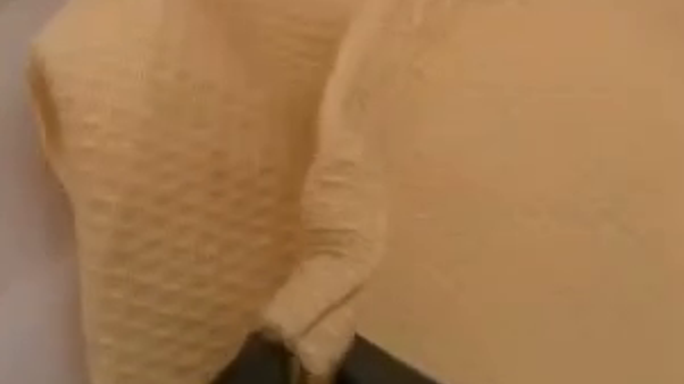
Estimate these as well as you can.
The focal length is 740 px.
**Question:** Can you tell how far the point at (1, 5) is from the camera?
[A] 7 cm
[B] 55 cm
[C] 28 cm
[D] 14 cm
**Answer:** [D]

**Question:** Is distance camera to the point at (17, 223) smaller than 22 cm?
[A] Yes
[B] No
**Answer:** [A]

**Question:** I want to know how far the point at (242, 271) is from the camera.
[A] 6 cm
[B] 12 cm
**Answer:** [B]

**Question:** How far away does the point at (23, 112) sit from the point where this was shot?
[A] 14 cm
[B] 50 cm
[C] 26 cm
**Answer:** [A]

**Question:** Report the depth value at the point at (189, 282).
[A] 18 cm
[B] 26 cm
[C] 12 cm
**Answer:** [C]

